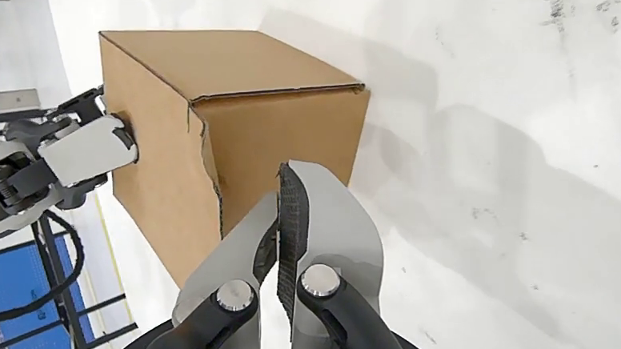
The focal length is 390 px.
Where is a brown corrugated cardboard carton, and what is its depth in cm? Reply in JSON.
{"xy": [214, 110], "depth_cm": 12.1}
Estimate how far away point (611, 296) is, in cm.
10.7
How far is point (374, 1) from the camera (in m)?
0.14
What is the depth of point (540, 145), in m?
0.11
